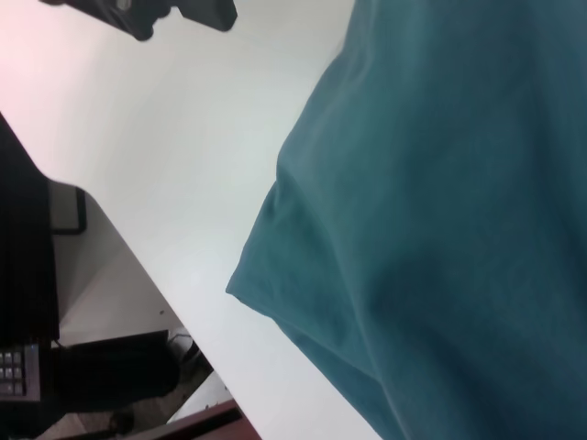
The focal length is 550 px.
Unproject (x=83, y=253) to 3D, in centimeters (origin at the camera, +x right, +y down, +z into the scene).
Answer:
(-25.8, 3.8, 67.0)

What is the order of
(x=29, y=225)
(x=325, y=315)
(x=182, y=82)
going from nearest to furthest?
1. (x=325, y=315)
2. (x=182, y=82)
3. (x=29, y=225)

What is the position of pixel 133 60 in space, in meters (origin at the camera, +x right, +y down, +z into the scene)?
(-0.104, -0.101, 0.350)

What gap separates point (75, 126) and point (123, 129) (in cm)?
4.3

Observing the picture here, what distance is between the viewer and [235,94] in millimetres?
312

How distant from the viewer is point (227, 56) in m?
0.316

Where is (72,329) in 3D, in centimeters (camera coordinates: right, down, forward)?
(-28.3, 13.5, 70.0)

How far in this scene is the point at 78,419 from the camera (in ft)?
4.516

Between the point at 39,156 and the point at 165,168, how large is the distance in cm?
11.4

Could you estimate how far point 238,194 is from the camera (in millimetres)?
307

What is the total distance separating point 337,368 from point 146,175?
0.563 feet

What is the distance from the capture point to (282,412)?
0.288 metres

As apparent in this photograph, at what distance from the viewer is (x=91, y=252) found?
66.7 centimetres

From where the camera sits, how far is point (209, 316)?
0.313 m

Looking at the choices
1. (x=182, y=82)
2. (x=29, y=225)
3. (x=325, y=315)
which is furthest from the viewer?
(x=29, y=225)

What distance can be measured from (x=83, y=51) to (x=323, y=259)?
0.230 meters

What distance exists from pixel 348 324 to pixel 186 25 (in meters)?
0.203

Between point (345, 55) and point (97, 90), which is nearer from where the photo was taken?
point (345, 55)

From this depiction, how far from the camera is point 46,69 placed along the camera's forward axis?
38.9 cm

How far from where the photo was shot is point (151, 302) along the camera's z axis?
2.574 ft

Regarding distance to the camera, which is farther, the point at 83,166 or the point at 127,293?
the point at 127,293

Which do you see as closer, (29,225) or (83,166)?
(83,166)

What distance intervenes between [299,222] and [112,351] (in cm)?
85.9
